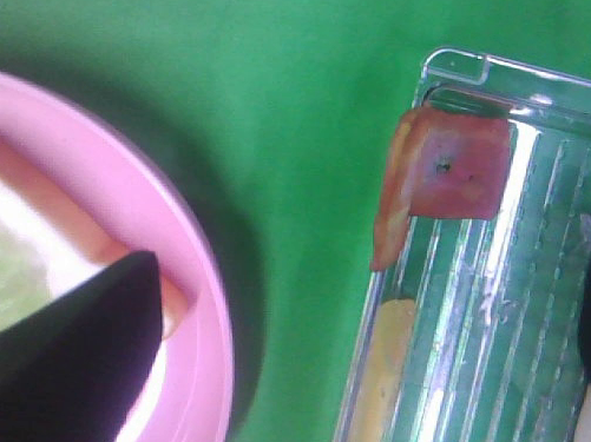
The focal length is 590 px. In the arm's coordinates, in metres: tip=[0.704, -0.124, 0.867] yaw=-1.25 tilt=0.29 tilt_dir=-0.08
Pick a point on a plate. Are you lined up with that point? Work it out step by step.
Plate: pixel (181, 410)
Spot straight below the gripper: (336, 199)
Offset right in the picture ≈ -0.057 m
Offset up in the picture ≈ -0.076 m
Picture right, in the arm's axes = (cos(yaw), sin(yaw)) = (cos(-1.25), sin(-1.25)) = (0.315, -0.949)
Picture up, in the arm's axes = (-sin(yaw), cos(yaw)) = (0.949, 0.315)
Move = offset right × picture right + offset up × picture up = -0.057 × (0.315, -0.949) + (-0.076) × (0.949, 0.315) = (-0.090, 0.030) m
Target = tip + move = (0.704, -0.124) + (-0.090, 0.030) = (0.614, -0.094) m
Length of the move = √((-0.090)² + 0.030²) = 0.095 m
Lined up (within 0.02 m)? 0.095 ≥ 0.02, so no
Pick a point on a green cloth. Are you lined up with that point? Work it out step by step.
Green cloth: pixel (249, 27)
Spot straight below the gripper: (336, 199)
Offset right in the picture ≈ -0.032 m
Offset up in the picture ≈ 0.064 m
Picture right, in the arm's axes = (cos(yaw), sin(yaw)) = (cos(-1.25), sin(-1.25)) = (0.315, -0.949)
Picture up, in the arm's axes = (-sin(yaw), cos(yaw)) = (0.949, 0.315)
Move = offset right × picture right + offset up × picture up = -0.032 × (0.315, -0.949) + 0.064 × (0.949, 0.315) = (0.051, 0.051) m
Target = tip + move = (0.704, -0.124) + (0.051, 0.051) = (0.755, -0.073) m
Length of the move = √(0.051² + 0.051²) = 0.072 m
Lined up (within 0.02 m)? 0.072 ≥ 0.02, so no
